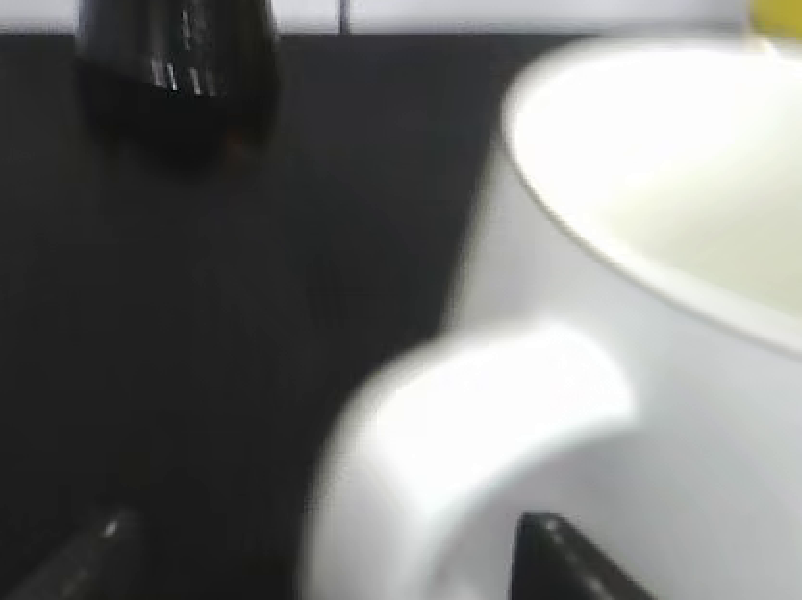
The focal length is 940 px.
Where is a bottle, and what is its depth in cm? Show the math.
Position in the image: (177, 43)
Opposite edges: (77, 33), (274, 33)
Size in the image = 274 − 77 = 197 px
True size ≈ 5.5 cm
Depth = focal length × true size / size in the image = 940 × 5.5 / 197 = 26.2 cm
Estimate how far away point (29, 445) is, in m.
0.18
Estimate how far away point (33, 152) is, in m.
0.27
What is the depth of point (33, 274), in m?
0.23
